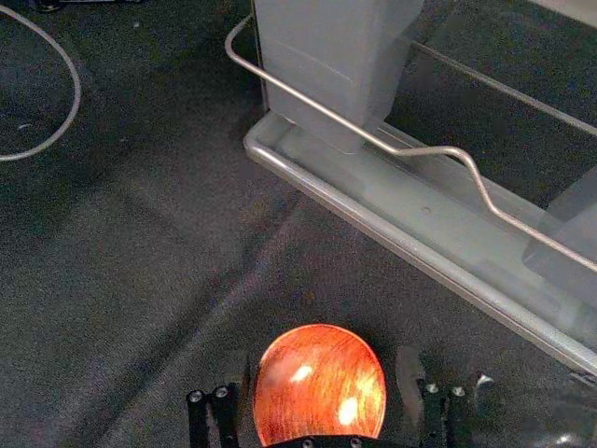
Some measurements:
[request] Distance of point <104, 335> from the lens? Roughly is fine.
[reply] It's 21 cm away.
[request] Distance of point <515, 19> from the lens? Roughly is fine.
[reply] It's 30 cm away.
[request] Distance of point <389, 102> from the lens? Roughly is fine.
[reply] It's 19 cm away.
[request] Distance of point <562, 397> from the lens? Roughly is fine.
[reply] It's 19 cm away.
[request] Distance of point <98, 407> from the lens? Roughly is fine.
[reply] It's 19 cm away.
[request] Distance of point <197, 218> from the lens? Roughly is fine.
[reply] It's 23 cm away.
